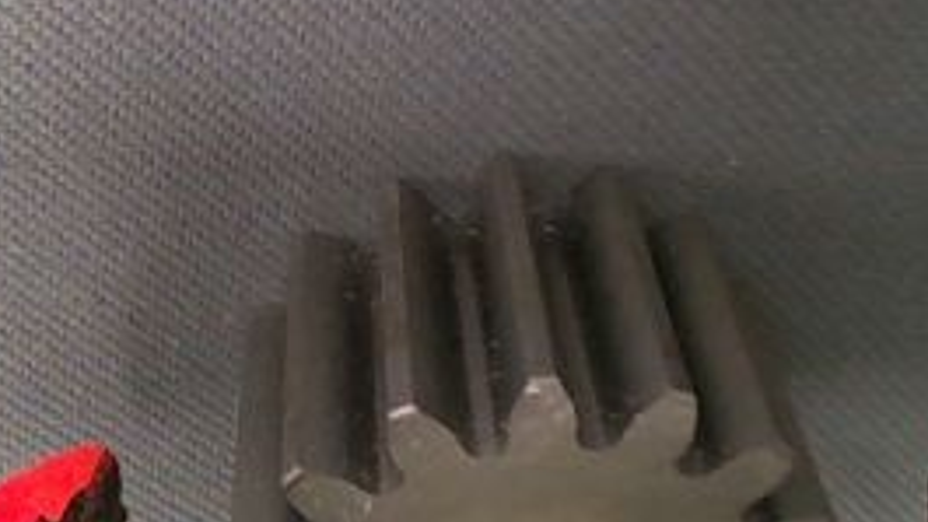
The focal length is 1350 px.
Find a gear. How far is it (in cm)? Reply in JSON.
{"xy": [523, 520], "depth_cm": 8.3}
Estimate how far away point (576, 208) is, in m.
0.104
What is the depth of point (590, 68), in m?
0.100
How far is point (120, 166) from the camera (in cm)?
10.2
